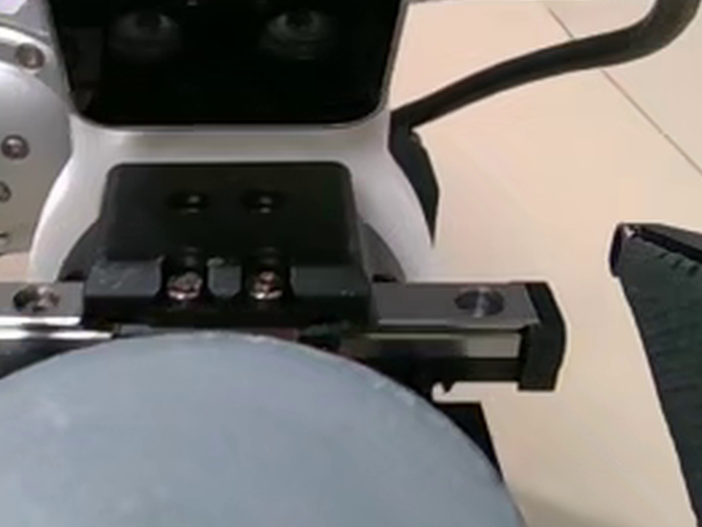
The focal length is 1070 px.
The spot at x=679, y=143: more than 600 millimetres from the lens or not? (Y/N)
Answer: N
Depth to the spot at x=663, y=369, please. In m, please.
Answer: Approximately 0.10 metres.
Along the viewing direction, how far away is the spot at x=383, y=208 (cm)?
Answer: It's 16 centimetres away.
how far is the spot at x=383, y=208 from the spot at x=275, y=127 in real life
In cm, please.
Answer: Around 2 centimetres.
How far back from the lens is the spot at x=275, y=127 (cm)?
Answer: Its depth is about 15 centimetres.
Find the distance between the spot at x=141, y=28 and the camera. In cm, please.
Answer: Maybe 13 centimetres.
